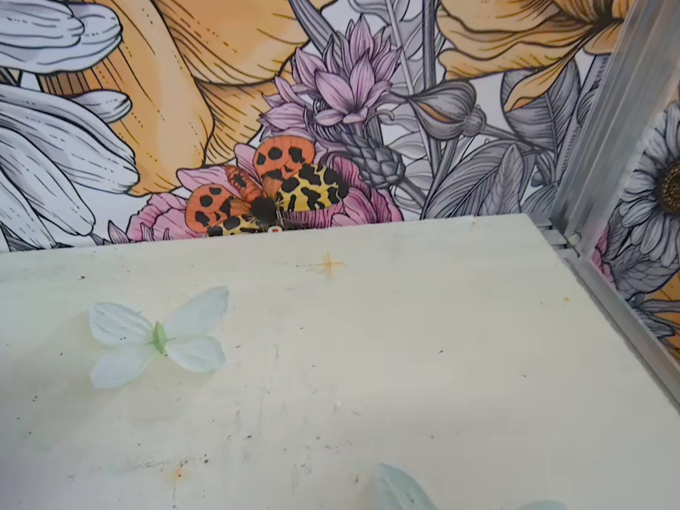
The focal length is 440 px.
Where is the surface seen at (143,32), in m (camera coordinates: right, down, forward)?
(-0.142, -0.147, 0.334)

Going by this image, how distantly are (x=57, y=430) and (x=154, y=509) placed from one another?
0.280 feet

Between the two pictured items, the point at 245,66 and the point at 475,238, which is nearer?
the point at 245,66

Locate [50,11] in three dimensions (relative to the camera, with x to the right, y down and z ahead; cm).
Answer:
(-20.0, -15.3, 32.0)

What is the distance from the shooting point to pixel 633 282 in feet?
1.33

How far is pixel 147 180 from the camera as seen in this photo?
0.40m

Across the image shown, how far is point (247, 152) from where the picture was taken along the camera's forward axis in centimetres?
39.4

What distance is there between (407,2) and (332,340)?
23.9 centimetres

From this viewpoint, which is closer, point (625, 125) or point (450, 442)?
point (450, 442)

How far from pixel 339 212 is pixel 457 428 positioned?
23.8 cm

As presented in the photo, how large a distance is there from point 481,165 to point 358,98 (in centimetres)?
13.7

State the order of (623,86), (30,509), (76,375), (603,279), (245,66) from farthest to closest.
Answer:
(603,279) → (623,86) → (245,66) → (76,375) → (30,509)

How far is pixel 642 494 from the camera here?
9.14 inches

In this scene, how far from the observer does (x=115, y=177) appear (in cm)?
38.9

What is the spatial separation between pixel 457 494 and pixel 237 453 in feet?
0.42

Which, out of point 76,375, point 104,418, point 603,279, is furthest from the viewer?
point 603,279

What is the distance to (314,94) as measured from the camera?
1.232ft

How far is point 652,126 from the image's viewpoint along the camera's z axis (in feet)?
1.25

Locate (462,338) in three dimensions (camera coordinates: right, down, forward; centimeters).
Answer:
(9.0, 5.8, 31.7)

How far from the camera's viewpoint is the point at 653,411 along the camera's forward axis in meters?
0.27

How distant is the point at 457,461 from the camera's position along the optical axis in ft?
0.80

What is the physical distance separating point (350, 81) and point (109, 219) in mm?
248

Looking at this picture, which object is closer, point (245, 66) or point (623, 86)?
point (245, 66)
